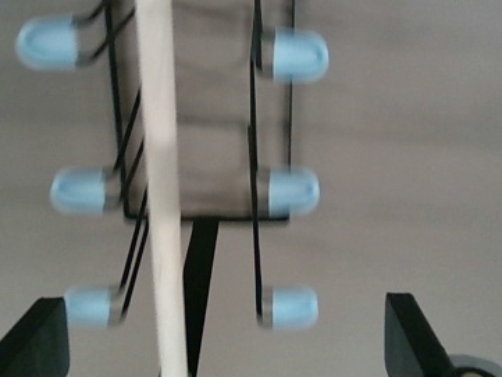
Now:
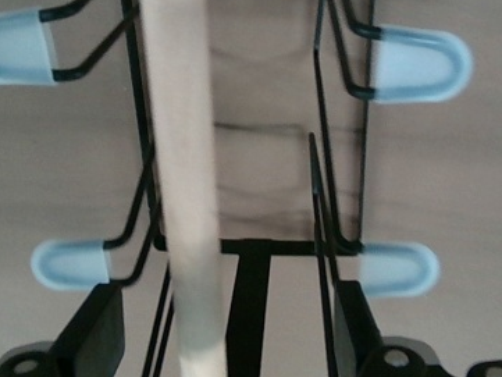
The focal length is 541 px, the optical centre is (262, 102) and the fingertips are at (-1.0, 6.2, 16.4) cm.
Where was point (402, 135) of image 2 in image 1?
[319, 127]
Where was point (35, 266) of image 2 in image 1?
[54, 193]
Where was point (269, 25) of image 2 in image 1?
[216, 42]
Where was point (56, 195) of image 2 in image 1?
[44, 178]
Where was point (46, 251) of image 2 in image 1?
[61, 179]
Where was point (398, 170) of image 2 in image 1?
[317, 154]
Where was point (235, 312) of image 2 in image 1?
[189, 263]
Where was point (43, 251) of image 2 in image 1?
[60, 179]
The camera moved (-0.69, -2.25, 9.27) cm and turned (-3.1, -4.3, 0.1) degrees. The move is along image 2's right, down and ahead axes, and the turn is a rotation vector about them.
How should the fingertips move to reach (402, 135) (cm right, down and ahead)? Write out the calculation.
Same point in image 1: (319, 127)
Lens distortion: small
Without the rotation = (319, 127) rotated by (3.1, 4.3, -0.1) degrees = (360, 98)
Disparity in x = 360 - 402 = -42 px
Pixels from centre = 360 - 262 = 98 px
Depth = (focal length × move right - pixels from centre × move ahead) / disparity = (541 × (-0.69) - 98 × 9.27) / (-42) = (-373.29 - 908.46) / (-42) = -1281.75 / (-42) = 30.5 cm
Right of the camera = (x - centre x) × depth / focal length = (402 - 262) × 30.5 / 541 = 7.9 cm
Down from the camera = (y - centre y) × depth / focal length = (135 - 102) × 30.5 / 541 = 1.9 cm
From the fingertips = (right, down, depth) - fingertips = (7.9, 1.9, 30.5) - (-1.0, 6.2, 16.4) = (8.9, -4.3, 14.1) cm
Between the fingers? no
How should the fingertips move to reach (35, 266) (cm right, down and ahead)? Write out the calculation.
Same point in image 1: (54, 193)
Lens distortion: small
Without the rotation = (54, 193) rotated by (3.1, 4.3, -0.1) degrees = (101, 162)
Disparity in y = 162 - 266 = -104 px
Pixels from centre = 162 - 102 = 60 px
Depth = (focal length × move down - pixels from centre × move ahead) / disparity = (541 × (-2.25) - 60 × 9.27) / (-104) = (-1217.25 - 556.2) / (-104) = -1773.45 / (-104) = 17.1 cm
Right of the camera = (x - centre x) × depth / focal length = (35 - 262) × 17.1 / 541 = -7.2 cm
Down from the camera = (y - centre y) × depth / focal length = (266 - 102) × 17.1 / 541 = 5.2 cm
From the fingertips = (right, down, depth) - fingertips = (-7.2, 5.2, 17.1) - (-1.0, 6.2, 16.4) = (-6.2, -1.0, 0.7) cm
Between the fingers? no
